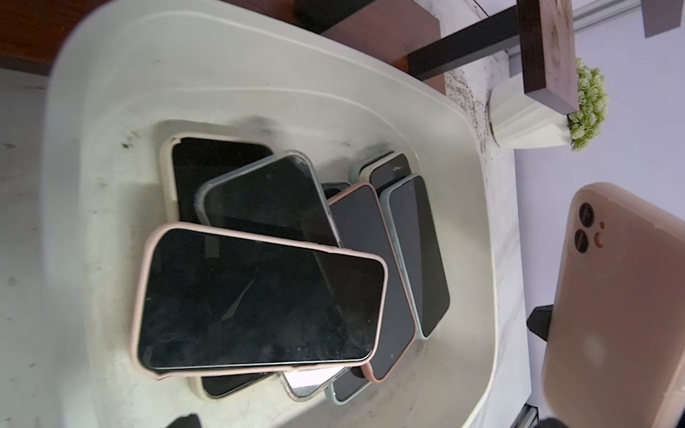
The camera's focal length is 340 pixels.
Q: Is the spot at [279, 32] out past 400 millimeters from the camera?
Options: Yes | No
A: No
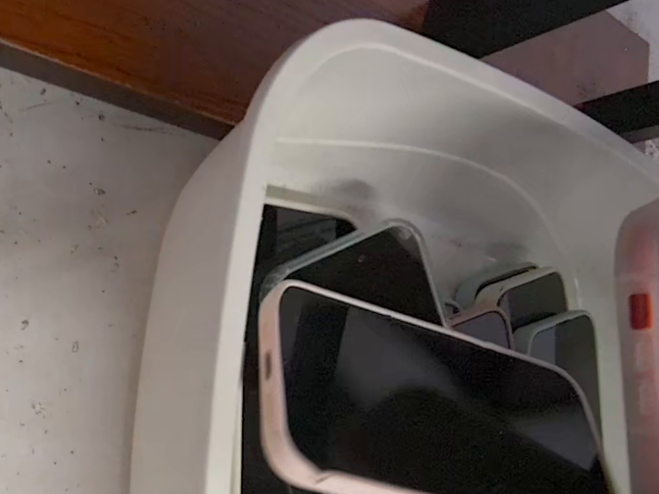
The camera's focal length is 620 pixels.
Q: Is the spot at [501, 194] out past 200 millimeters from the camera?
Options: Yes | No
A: Yes
